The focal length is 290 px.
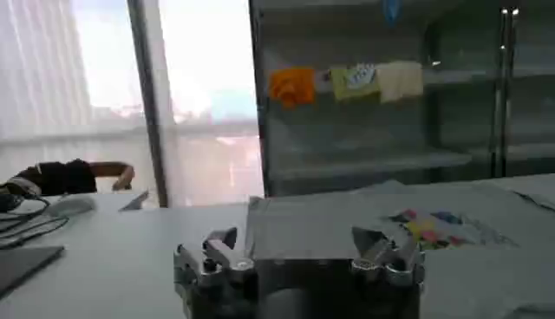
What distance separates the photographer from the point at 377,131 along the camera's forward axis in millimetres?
1604

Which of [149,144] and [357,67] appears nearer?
[357,67]

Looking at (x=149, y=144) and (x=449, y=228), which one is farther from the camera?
(x=149, y=144)

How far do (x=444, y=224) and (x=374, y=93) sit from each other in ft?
2.635

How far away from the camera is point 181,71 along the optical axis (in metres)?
1.738

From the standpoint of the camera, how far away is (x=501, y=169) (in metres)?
1.167

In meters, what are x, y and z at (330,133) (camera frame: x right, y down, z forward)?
(0.292, -0.168, 1.596)

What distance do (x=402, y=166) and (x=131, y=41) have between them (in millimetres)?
1693

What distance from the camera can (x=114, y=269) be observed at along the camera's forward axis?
426 millimetres

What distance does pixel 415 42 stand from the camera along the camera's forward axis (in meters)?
1.547

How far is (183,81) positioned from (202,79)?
120 millimetres

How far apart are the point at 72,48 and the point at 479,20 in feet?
7.127

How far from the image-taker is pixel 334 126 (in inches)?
62.56

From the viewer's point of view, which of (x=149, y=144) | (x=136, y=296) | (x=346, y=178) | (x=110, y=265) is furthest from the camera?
(x=149, y=144)

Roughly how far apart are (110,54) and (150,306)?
1.858 meters

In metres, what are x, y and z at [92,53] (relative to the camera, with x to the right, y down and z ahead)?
(-1.144, -0.675, 1.743)

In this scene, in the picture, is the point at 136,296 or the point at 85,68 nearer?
the point at 136,296

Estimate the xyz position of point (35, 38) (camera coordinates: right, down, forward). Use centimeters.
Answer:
(-147.3, -75.7, 172.7)

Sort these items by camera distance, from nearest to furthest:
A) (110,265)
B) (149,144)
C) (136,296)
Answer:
(136,296)
(110,265)
(149,144)

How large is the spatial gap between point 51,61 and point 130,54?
19.53 inches

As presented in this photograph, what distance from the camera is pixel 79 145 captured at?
184.7 centimetres

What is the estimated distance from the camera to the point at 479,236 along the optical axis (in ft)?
1.456

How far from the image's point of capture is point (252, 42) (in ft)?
5.030
